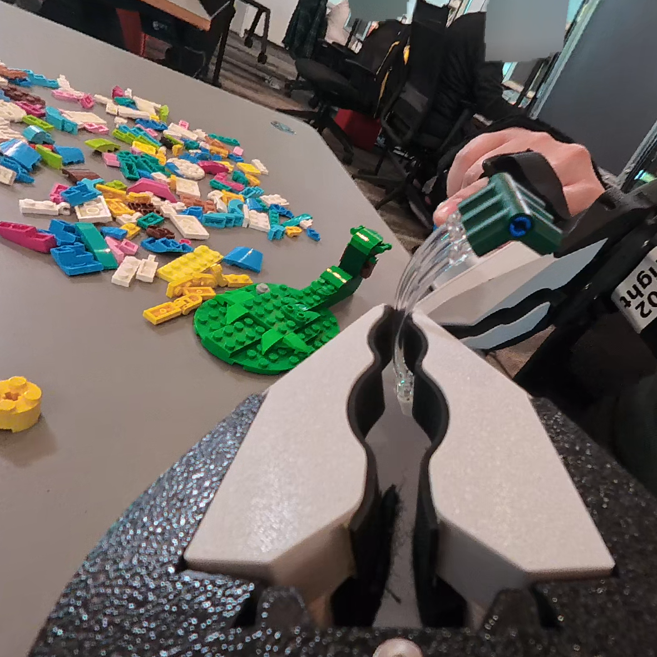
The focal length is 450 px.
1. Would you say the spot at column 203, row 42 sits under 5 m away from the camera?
yes
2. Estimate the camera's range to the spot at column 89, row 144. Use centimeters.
about 35.5 cm
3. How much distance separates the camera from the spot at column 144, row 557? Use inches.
about 2.6 in
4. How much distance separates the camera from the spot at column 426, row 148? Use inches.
about 101.5 in
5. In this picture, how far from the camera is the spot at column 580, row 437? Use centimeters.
about 7.8 cm
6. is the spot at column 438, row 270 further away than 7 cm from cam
yes
